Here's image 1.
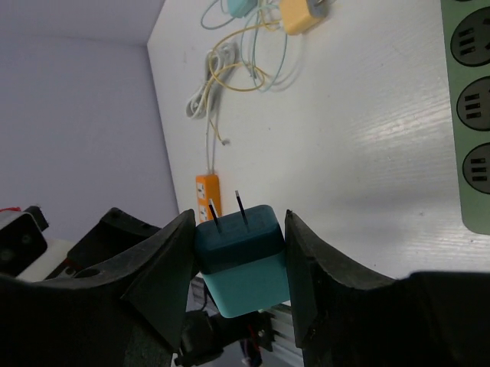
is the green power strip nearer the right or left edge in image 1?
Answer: right
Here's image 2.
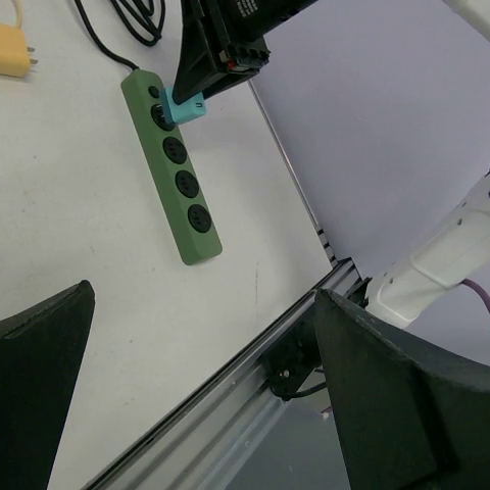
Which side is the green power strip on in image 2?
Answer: left
